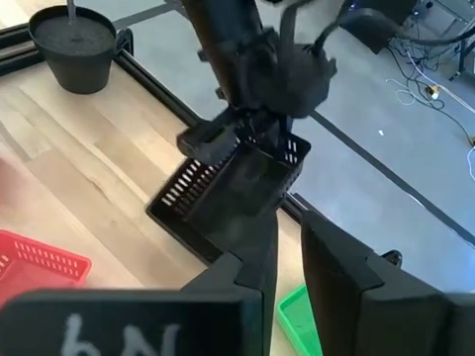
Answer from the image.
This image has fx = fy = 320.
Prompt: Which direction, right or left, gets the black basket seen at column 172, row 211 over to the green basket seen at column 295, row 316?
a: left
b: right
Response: b

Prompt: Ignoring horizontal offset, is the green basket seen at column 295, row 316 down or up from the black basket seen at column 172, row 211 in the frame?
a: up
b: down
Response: b

